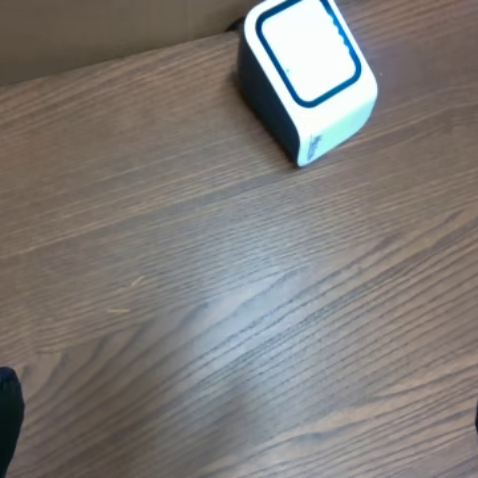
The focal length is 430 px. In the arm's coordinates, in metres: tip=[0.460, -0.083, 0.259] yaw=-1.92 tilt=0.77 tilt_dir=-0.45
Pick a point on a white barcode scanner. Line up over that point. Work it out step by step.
White barcode scanner: at (308, 81)
Going straight down, the gripper lands at: (209, 382)
Error right in the picture: about 0.071 m
Error up in the picture: about 0.234 m
Picture right, in the arm's axes = (cos(yaw), sin(yaw)) = (cos(-1.92), sin(-1.92)) = (-0.342, -0.940)
Picture up, in the arm's axes = (-sin(yaw), cos(yaw)) = (0.940, -0.342)
Move = error right * picture right + error up * picture up = 0.071 * (-0.342, -0.940) + 0.234 * (0.940, -0.342) = (0.196, -0.147) m
Target = tip + move = (0.460, -0.083) + (0.196, -0.147) = (0.656, -0.230) m
Distance to move = sqrt(0.196^2 + (-0.147)^2) = 0.245 m
Already lined up (within 0.02 m)? 0.245 >= 0.02, so no
